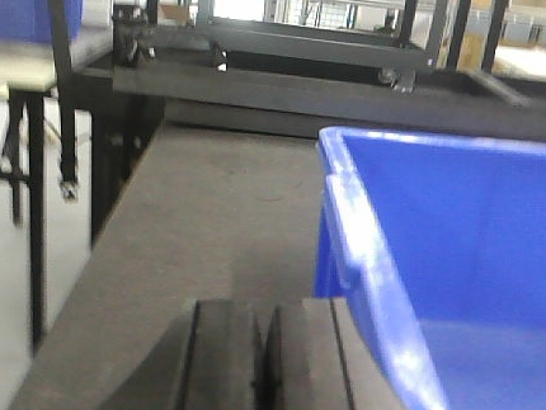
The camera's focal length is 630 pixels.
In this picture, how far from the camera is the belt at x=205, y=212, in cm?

74.8 cm.

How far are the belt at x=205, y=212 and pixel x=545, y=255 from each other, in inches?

14.8 in.

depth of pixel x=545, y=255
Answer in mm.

531 mm.

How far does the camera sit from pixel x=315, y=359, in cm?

9.2 cm.

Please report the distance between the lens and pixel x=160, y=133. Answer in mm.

1013 mm.

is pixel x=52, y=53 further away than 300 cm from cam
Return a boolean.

False

